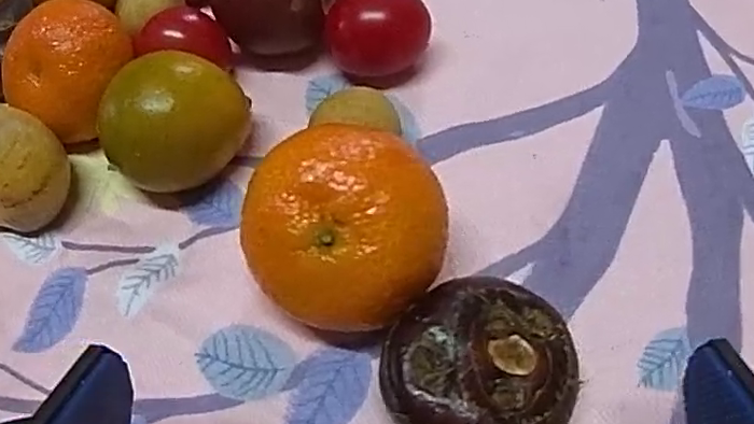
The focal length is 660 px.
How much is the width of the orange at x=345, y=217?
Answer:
1.7 inches
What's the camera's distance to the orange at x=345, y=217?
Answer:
5.2 inches
